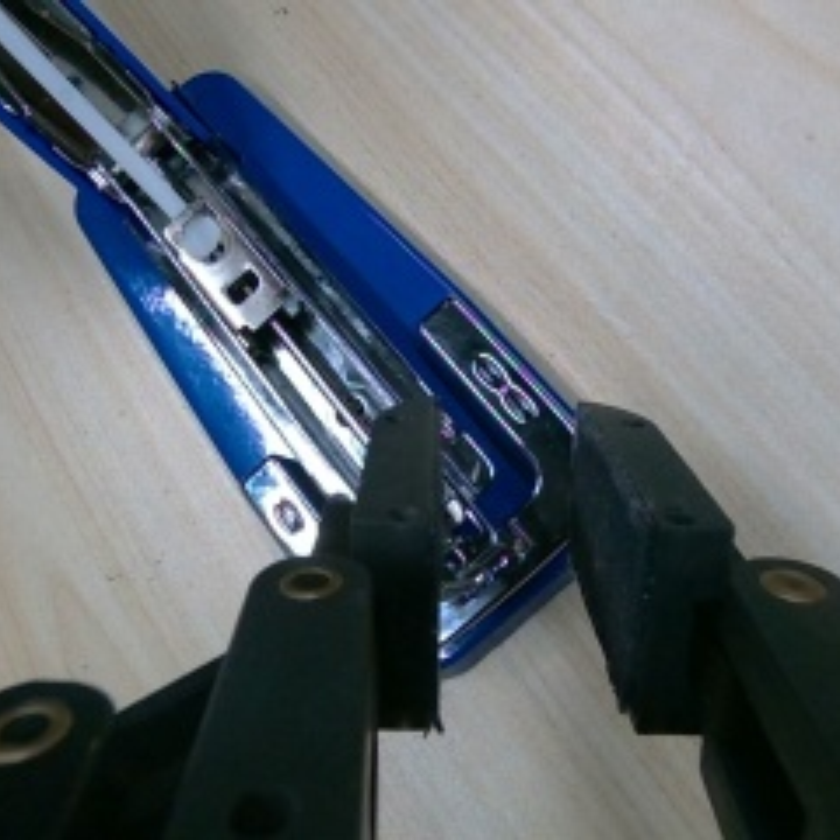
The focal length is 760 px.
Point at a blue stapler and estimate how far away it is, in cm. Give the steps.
Pixel: (306, 323)
Edges: (159, 344), (339, 178)
Span in the image = sqrt((339 - 159)**2 + (344 - 178)**2) = 245 px
True span ~ 4.9 cm
Distance = focal length * true span / span in the image = 760 * 4.9 / 245 = 15.2 cm
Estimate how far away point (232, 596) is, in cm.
15.1
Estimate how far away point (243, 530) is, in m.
0.154
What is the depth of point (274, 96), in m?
0.175
